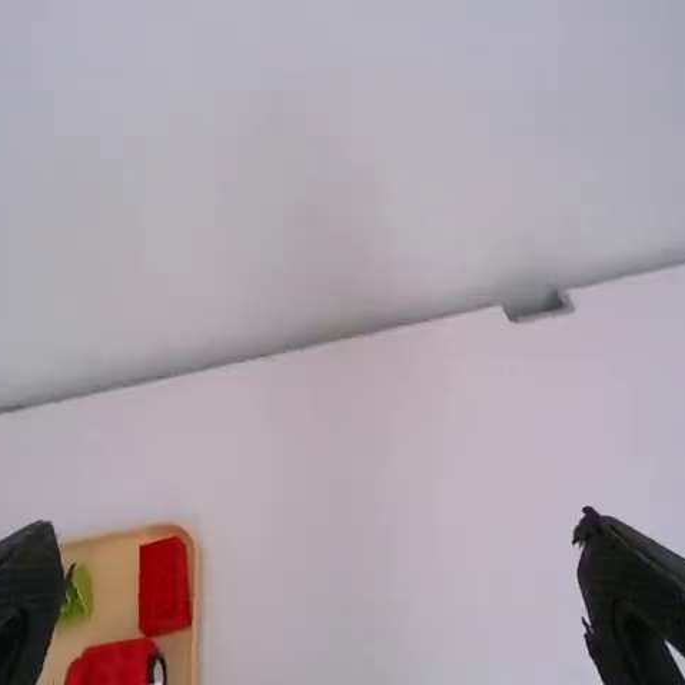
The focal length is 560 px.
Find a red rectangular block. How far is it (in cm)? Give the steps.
Position in the image: (165, 585)
Opposite edges: (165, 538), (165, 634)
Apparent size = 634 - 538 = 96 px
Actual size ≈ 6.7 cm
Depth = focal length * actual size / apparent size = 560 * 6.7 / 96 = 39.1 cm
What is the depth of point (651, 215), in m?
0.560
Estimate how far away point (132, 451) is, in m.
0.532
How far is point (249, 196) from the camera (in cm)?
49.0
